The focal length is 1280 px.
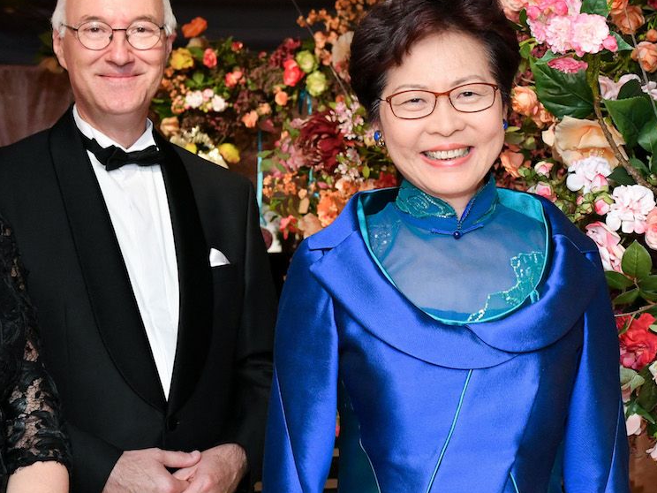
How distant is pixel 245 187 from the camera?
2.38m

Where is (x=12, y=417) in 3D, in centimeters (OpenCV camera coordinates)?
(-42, 23, 176)

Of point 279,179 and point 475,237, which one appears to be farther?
point 279,179

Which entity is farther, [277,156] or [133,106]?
[277,156]

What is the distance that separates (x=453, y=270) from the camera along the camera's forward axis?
5.57 feet

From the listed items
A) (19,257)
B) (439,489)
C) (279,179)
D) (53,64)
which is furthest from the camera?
(53,64)

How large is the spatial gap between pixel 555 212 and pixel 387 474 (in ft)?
1.50

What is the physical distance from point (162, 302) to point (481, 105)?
31.1 inches

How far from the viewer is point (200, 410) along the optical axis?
220 centimetres

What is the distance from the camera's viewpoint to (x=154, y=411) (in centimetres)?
215

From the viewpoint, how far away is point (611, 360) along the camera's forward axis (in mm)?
1781

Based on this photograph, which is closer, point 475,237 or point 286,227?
point 475,237

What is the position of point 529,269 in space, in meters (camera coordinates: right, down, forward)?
(0.27, 0.03, 1.72)

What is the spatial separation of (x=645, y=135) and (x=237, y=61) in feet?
14.8

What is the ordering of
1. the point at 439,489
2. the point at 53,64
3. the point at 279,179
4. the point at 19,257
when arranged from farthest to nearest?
the point at 53,64 → the point at 279,179 → the point at 19,257 → the point at 439,489

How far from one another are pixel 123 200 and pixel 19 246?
0.20 metres

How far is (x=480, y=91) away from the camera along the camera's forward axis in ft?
5.54

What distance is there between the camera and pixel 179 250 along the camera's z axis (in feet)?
7.37

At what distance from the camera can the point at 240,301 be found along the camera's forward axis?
2.33 metres

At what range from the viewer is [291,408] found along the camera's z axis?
5.53 ft

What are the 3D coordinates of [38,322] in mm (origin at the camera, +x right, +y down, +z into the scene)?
(-457, 120, 2067)

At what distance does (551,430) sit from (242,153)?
5.64 m

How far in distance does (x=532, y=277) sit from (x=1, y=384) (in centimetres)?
72
